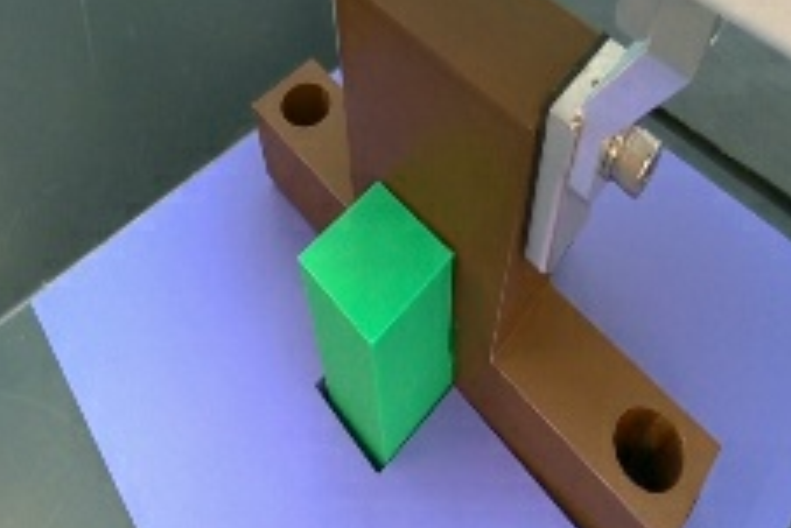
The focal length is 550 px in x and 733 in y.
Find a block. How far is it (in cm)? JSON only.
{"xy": [379, 284], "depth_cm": 14.1}
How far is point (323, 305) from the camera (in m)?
0.145
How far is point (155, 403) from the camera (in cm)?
18.4
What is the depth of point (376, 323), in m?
0.136
